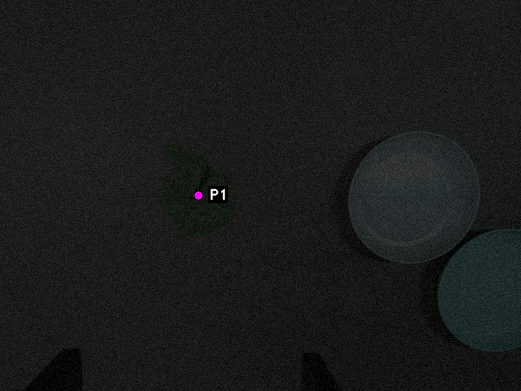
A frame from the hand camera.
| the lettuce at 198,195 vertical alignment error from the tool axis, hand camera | Up 8 cm |
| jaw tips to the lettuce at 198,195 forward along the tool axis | 42 cm |
